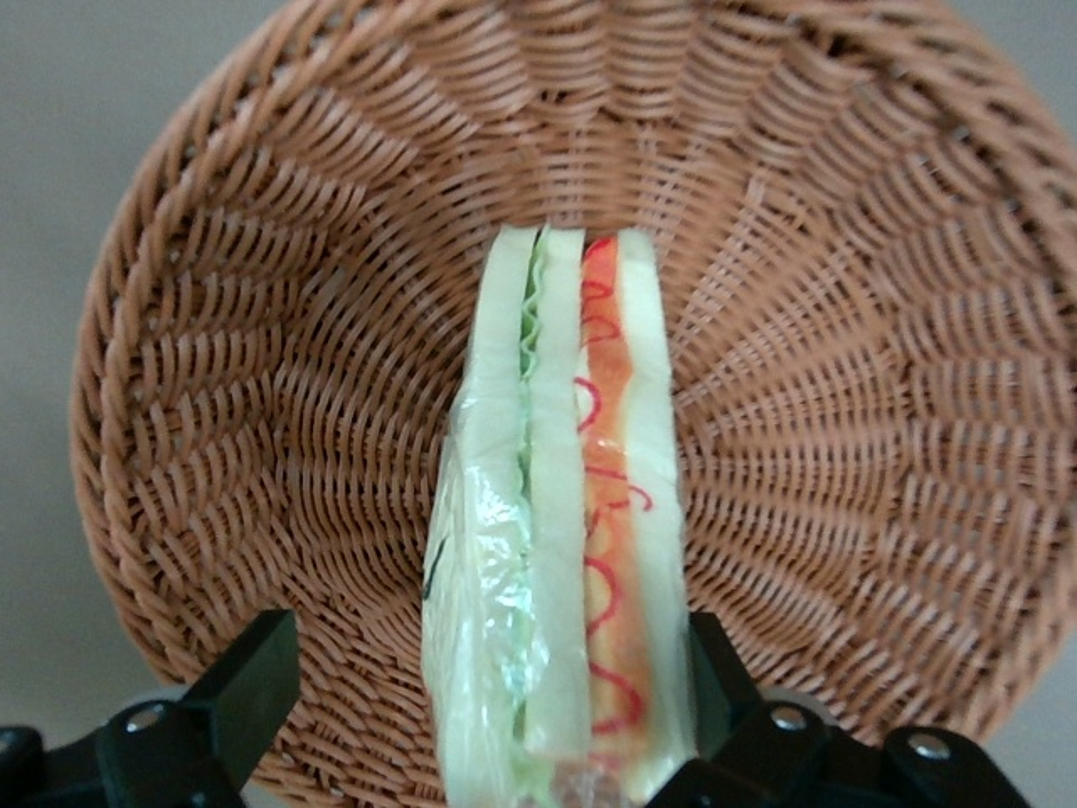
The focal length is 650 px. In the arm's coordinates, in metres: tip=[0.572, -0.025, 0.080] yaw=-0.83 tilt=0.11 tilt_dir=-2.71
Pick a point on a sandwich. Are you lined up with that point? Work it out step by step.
Sandwich: at (572, 507)
Spot straight below the gripper: (494, 622)
Error right in the image ≈ 0.020 m
Error up in the image ≈ 0.038 m
Image right, in the arm's axes = (cos(yaw), sin(yaw)) = (cos(-0.83), sin(-0.83)) = (0.675, -0.738)
Image up, in the arm's axes = (-sin(yaw), cos(yaw)) = (0.738, 0.675)
Move = error right × image right + error up × image up = 0.020 × (0.675, -0.738) + 0.038 × (0.738, 0.675) = (0.042, 0.011) m
Target = tip + move = (0.572, -0.025) + (0.042, 0.011) = (0.614, -0.014) m
Distance to move = √(0.042² + 0.011²) = 0.043 m
Lined up (within 0.02 m)? 0.043 ≥ 0.02, so no
